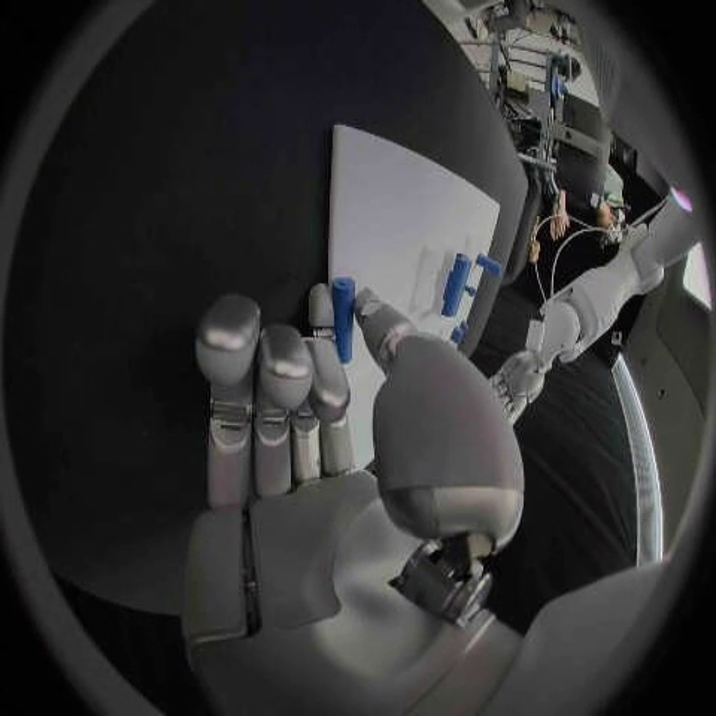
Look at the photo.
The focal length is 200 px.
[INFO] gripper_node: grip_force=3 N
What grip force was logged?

3 N

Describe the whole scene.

A grey robotic hand reaches over a black table, holding a blue cylindrical piece between its fingers above a white board with more blue pieces on it. Another robot arm is visible on the right. In the upper right background there is equipment and what looks like a person's hand.

The spot at pixel (376, 290) — depth? Use inches. Round it.

7 in

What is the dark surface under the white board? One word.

Table

In this picture, how far from the camera is the blue peg seen at (345, 316)? Use inches. Round it.

5 in

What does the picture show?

A wrist-camera view of a grey robotic hand pinching a blue cylindrical object over a white board on a black table.

What distance separates the spot at pixel (187, 369) from the camera? Use inches. Round it.

4 in

Tell me the distance between the camera and the spot at pixel (487, 282). Use inches. Round it.

17 in

